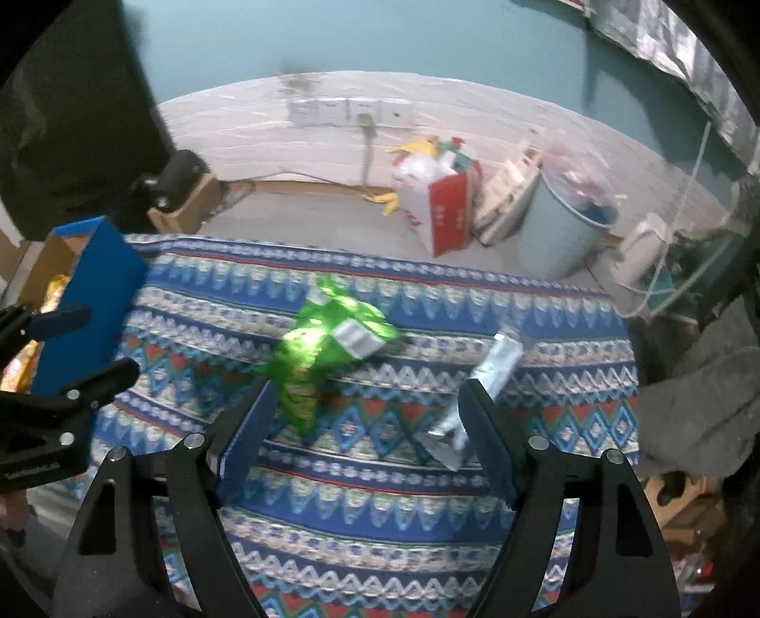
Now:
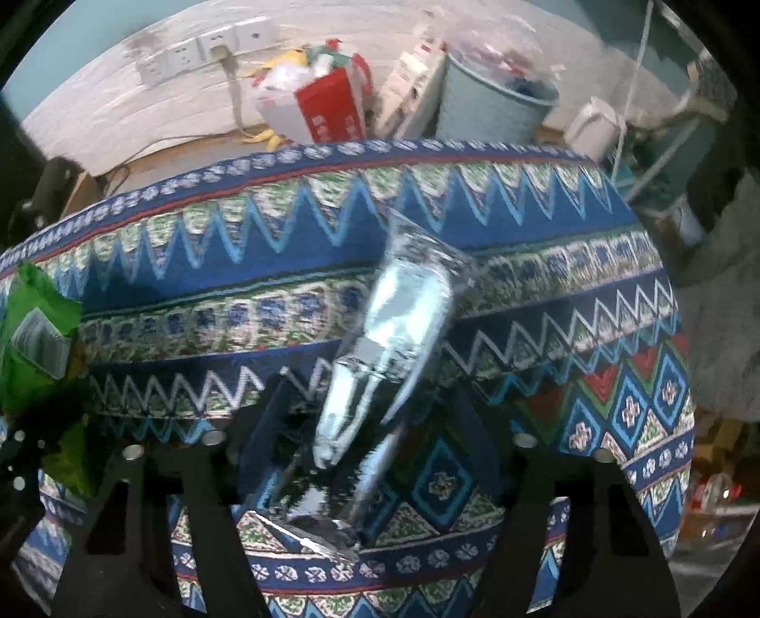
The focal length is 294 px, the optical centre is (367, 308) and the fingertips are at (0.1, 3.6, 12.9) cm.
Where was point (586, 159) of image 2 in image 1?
[605, 294]
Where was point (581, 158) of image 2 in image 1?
[601, 294]
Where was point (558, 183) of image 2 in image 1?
[582, 309]
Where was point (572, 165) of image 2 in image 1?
[593, 299]
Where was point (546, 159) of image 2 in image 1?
[579, 294]
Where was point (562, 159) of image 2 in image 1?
[588, 295]
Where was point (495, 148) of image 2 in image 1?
[555, 288]
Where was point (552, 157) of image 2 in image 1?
[583, 293]
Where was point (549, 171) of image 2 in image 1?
[579, 302]
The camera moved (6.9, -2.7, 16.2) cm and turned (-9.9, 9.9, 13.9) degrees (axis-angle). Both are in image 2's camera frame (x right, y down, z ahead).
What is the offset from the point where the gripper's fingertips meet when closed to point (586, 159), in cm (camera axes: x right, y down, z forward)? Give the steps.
In image 1: (605, 294)
Lens distortion: too large to triangulate
Depth by eye ≈ 13.9 cm
Right of the camera ≈ 15.0 cm
Down from the camera ≈ -10.1 cm
From the fingertips = (right, down, depth) − fingertips = (15.0, -10.1, 13.9) − (0.1, 3.6, 12.9) = (14.9, -13.7, 1.0) cm
Between the fingers? no
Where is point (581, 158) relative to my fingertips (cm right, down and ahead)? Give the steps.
In image 1: (601, 294)
Lens distortion: too large to triangulate
Depth by eye ≈ 13.9 cm
Right of the camera ≈ 14.4 cm
Down from the camera ≈ -10.1 cm
From the fingertips = (right, down, depth) − fingertips = (14.4, -10.1, 13.9) − (0.1, 3.6, 12.9) = (14.3, -13.7, 1.0) cm
Between the fingers? no
